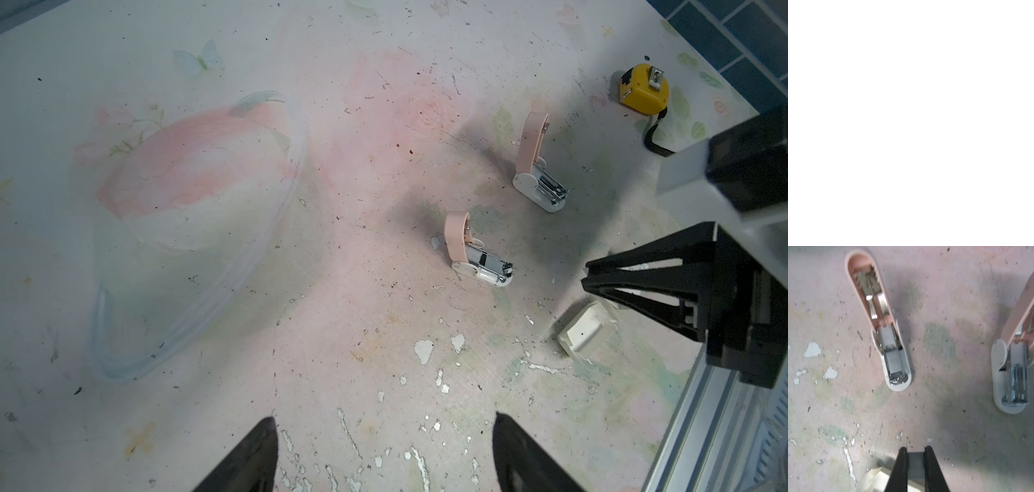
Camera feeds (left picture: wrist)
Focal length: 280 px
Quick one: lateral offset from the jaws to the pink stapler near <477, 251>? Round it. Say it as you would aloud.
right: nine centimetres

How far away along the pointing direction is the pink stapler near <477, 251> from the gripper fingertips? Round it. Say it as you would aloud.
eighteen centimetres

